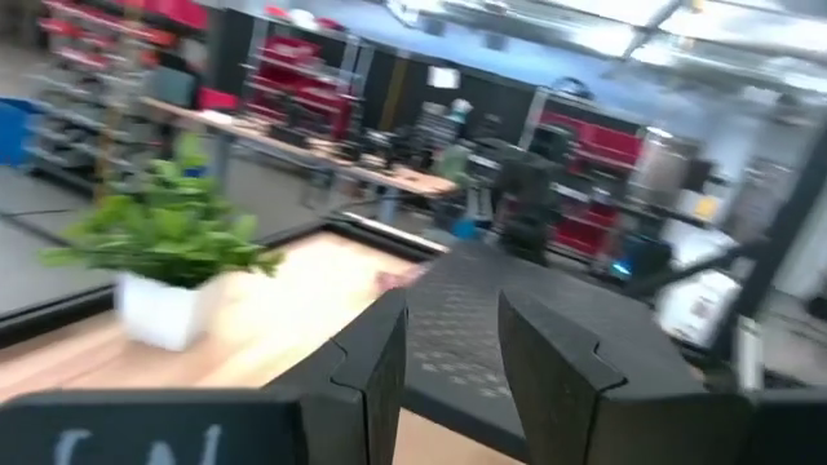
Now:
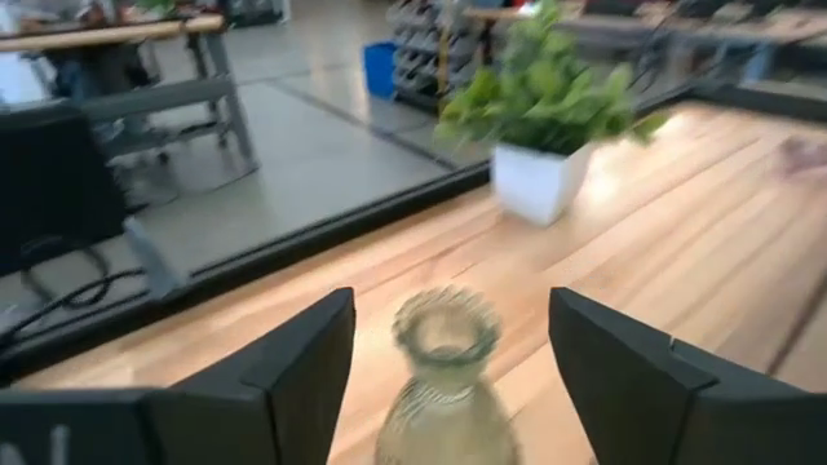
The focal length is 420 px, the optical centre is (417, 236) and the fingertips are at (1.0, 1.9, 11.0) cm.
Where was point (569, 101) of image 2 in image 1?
[193, 241]
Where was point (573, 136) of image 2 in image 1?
[202, 268]
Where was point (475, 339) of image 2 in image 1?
out of view
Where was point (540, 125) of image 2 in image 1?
[167, 259]
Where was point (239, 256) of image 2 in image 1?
out of view
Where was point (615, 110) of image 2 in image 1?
[240, 250]
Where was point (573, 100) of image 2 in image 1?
[197, 240]
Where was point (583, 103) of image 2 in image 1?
[208, 244]
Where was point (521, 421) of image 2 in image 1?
out of view
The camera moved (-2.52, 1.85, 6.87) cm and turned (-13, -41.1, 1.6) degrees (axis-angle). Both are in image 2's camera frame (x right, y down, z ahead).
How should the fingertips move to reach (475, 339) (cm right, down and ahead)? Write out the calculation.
Match in image 1: out of view, so can't triangulate
Depth ≈ 18.2 cm
Right of the camera = (x - centre x) · depth / focal length = (475 - 417) · 18.2 / 420 = 2.5 cm
Down from the camera = (y - centre y) · depth / focal length = (339 - 236) · 18.2 / 420 = 4.5 cm
From the fingertips = (right, down, depth) - fingertips = (2.5, 4.5, 18.2) - (1.0, 1.9, 11.0) = (1.5, 2.6, 7.2) cm
Would closing now pinch that exact spot? no
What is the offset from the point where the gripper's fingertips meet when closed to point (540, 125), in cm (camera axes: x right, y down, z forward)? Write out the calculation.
Match in image 1: (167, 259)
Lens distortion: too large to triangulate
Depth ≈ 31.8 cm
Right of the camera = (x - centre x) · depth / focal length = (540 - 417) · 31.8 / 420 = 9.3 cm
Down from the camera = (y - centre y) · depth / focal length = (125 - 236) · 31.8 / 420 = -8.4 cm
From the fingertips = (right, down, depth) - fingertips = (9.3, -8.4, 31.8) - (1.0, 1.9, 11.0) = (8.3, -10.3, 20.8) cm
Would closing now pinch that exact spot? no
